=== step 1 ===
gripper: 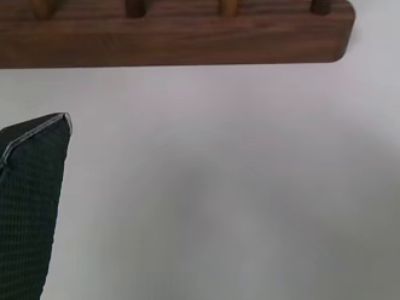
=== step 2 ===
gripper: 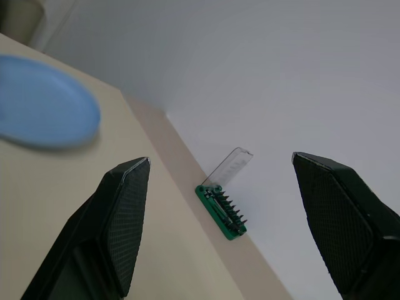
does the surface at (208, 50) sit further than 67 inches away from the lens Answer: Nope
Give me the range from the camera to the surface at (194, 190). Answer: I'd estimate 24.3 inches.
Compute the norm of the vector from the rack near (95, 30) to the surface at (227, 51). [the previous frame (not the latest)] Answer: It's about 2.0 inches.
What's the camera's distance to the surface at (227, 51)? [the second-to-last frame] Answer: Approximately 7.3 inches.
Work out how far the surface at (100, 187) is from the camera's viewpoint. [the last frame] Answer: Its depth is about 2.8 inches.
